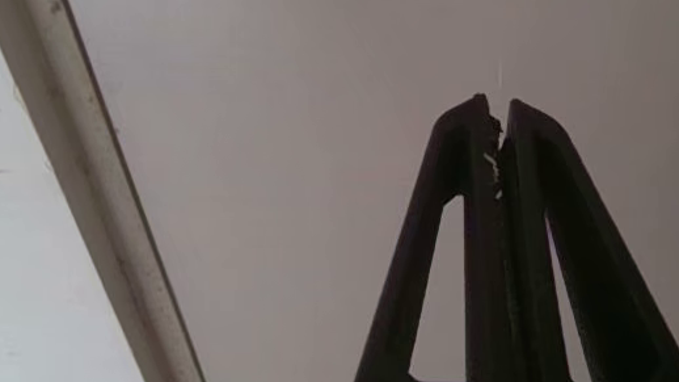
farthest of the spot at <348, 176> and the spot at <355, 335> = spot at <355, 335>
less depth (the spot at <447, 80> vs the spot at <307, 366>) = spot at <447, 80>
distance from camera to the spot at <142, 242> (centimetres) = 66.4
